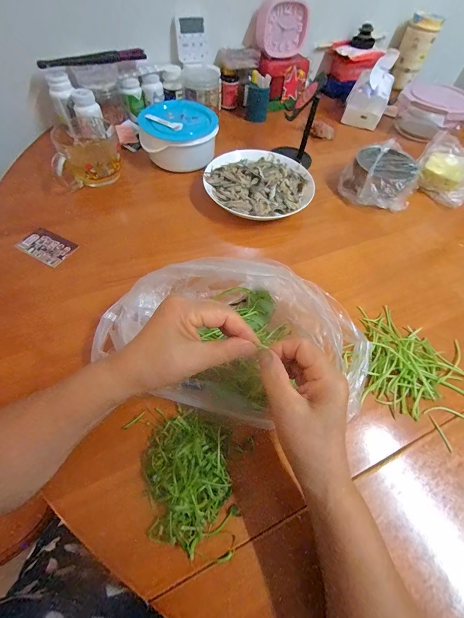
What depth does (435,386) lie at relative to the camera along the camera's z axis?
342 mm

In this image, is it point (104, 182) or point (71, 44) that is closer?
point (104, 182)

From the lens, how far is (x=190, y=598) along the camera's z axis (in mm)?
240

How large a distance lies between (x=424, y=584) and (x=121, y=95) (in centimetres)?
92.8

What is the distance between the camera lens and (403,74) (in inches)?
32.48

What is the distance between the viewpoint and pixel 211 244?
459 millimetres

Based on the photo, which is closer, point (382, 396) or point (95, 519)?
point (95, 519)

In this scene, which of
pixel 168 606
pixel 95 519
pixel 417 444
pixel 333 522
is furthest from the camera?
pixel 417 444

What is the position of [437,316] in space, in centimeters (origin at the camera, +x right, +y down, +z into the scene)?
(31.2, 1.1, 40.7)

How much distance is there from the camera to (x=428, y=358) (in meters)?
0.355

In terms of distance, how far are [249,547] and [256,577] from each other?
22 mm

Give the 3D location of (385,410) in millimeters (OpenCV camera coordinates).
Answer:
(187, 124, 328)

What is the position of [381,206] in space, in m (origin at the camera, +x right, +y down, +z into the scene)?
(0.290, -0.200, 0.523)

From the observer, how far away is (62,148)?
46.0 centimetres

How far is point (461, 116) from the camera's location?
1.978 ft

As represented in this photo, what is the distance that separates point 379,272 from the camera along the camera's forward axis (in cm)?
44.3

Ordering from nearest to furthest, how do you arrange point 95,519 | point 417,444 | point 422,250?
point 95,519
point 417,444
point 422,250

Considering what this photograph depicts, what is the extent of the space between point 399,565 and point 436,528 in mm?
54

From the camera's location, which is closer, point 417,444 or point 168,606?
point 168,606

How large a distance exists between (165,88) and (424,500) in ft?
2.948

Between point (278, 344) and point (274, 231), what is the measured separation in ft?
0.946

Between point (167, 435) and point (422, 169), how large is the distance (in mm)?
676

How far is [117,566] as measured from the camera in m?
0.246
